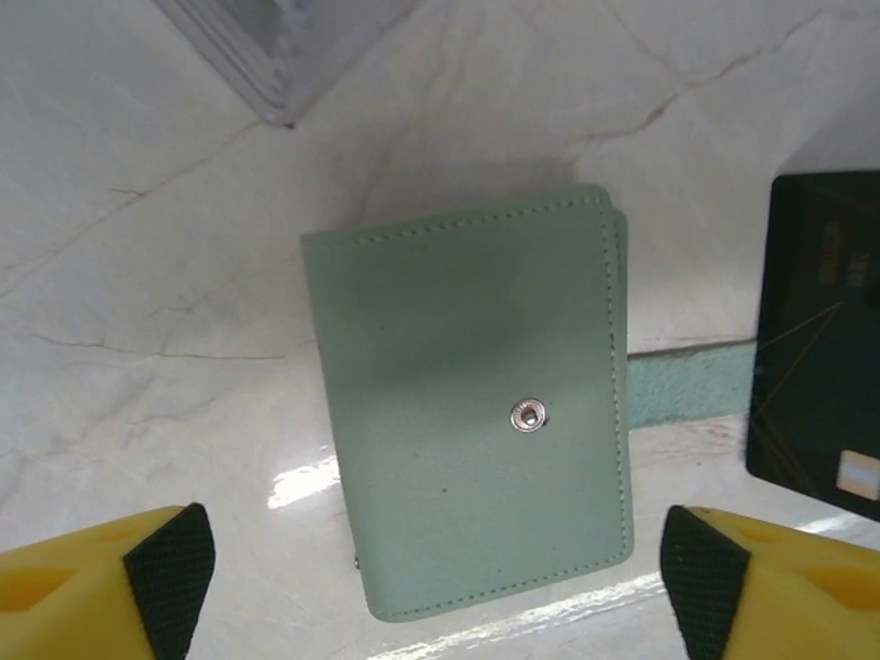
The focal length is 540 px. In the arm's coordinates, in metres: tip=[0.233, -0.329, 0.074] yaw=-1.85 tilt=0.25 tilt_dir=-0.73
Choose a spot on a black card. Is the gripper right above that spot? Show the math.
Black card: pixel (814, 425)
Going straight down, the gripper lands at: (416, 436)
Error right in the image ≈ 0.104 m
Error up in the image ≈ -0.001 m
Image right, in the arm's axes = (cos(yaw), sin(yaw)) = (cos(-1.85), sin(-1.85)) = (-0.276, -0.961)
Image up, in the arm's axes = (-sin(yaw), cos(yaw)) = (0.961, -0.276)
Move = error right · image right + error up · image up = 0.104 · (-0.276, -0.961) + (-0.001) · (0.961, -0.276) = (-0.030, -0.100) m
Target = tip + move = (0.233, -0.329) + (-0.030, -0.100) = (0.203, -0.429) m
Distance to move = √((-0.030)² + (-0.100)²) = 0.104 m
Lined up (within 0.02 m)? 0.104 ≥ 0.02, so no
